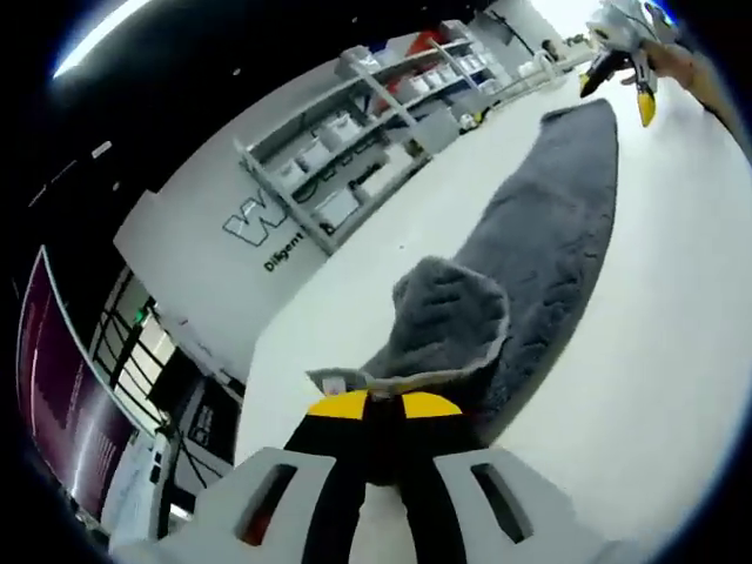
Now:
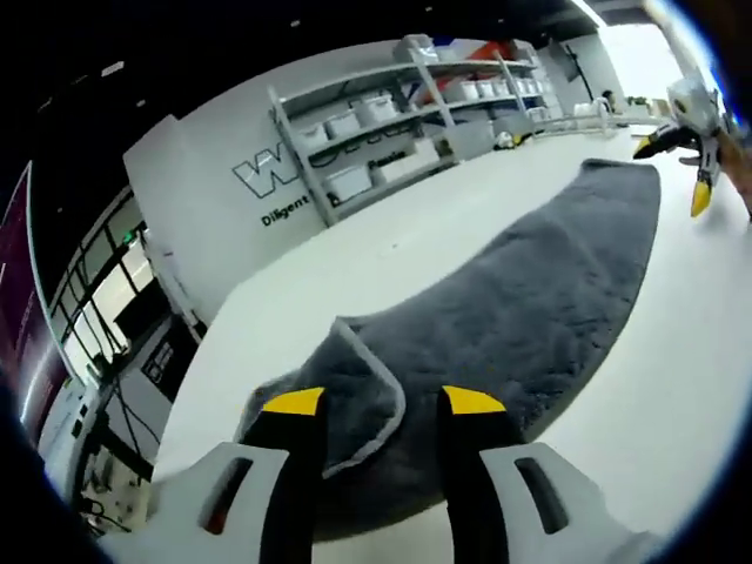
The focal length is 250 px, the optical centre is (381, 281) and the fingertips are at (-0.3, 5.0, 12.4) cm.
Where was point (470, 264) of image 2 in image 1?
[474, 235]
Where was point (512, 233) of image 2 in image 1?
[498, 200]
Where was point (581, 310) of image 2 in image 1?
[569, 235]
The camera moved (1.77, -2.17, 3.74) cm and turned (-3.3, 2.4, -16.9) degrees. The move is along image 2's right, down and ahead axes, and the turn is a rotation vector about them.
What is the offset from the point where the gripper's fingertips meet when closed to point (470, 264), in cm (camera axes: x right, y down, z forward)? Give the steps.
Match in image 1: (474, 235)
Lens distortion: too large to triangulate
Depth ≈ 25.8 cm
Right of the camera ≈ 9.6 cm
Down from the camera ≈ -1.7 cm
Offset = (right, down, depth) − fingertips = (9.6, -1.7, 25.8) − (-0.3, 5.0, 12.4) = (9.9, -6.7, 13.4) cm
Is that point where the fingertips would close? no
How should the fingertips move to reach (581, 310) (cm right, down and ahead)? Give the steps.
Match in image 1: (569, 235)
Lens distortion: too large to triangulate
Depth ≈ 13.2 cm
Right of the camera ≈ 13.9 cm
Down from the camera ≈ 2.1 cm
Offset = (right, down, depth) − fingertips = (13.9, 2.1, 13.2) − (-0.3, 5.0, 12.4) = (14.2, -2.9, 0.8) cm
Is that point where the fingertips would close? no
